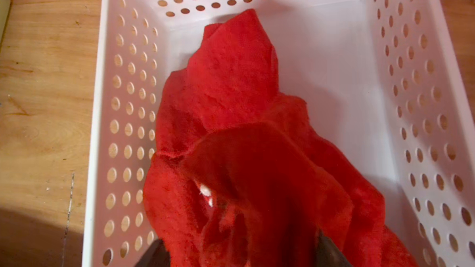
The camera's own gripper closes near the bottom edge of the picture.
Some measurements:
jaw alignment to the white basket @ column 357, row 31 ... Right: 10 cm / up: 3 cm.
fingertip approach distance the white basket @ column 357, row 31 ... 17 cm.
